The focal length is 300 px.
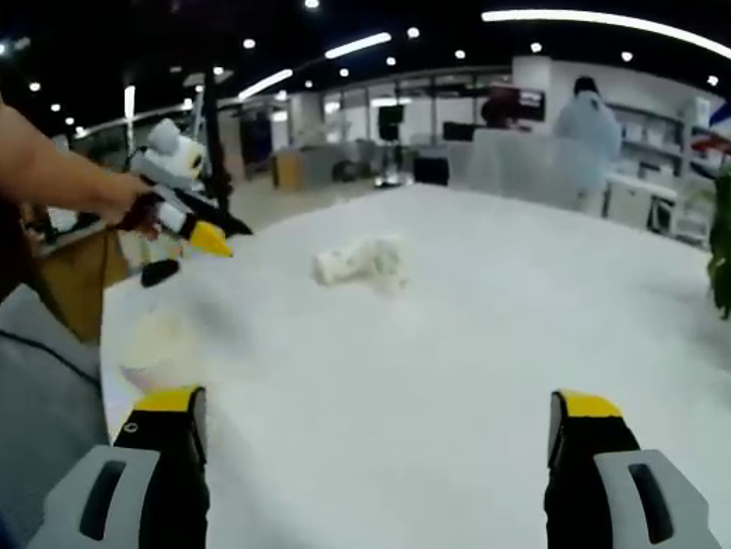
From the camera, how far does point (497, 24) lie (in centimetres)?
287.5

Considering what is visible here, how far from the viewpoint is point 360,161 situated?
5715mm

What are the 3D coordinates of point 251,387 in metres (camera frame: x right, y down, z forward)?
(-0.118, 0.117, 0.275)

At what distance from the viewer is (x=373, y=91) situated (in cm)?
513.8

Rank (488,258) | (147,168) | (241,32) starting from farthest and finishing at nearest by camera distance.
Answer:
(241,32) → (488,258) → (147,168)

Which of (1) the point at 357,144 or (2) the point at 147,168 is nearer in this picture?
(2) the point at 147,168

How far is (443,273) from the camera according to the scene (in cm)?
47.6

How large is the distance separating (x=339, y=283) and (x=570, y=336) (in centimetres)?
34.8

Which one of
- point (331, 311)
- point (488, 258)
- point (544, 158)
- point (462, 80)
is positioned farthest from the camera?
point (462, 80)

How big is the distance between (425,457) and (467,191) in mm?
1062

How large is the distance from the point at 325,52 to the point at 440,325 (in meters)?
5.526

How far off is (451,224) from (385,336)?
45.3 centimetres

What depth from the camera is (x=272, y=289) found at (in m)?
0.462

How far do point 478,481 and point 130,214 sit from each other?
1.484 ft

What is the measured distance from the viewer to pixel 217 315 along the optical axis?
39.6 cm

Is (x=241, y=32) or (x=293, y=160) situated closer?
(x=241, y=32)

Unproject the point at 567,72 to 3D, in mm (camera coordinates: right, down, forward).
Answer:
(3245, -3228, 3072)

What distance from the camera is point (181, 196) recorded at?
32.5 centimetres

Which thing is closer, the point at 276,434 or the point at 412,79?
the point at 276,434

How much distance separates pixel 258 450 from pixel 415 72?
6.335 metres

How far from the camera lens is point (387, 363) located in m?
0.303

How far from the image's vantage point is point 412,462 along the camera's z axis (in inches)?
7.72

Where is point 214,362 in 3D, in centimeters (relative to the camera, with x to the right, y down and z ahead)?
(-17.8, 10.5, 30.7)
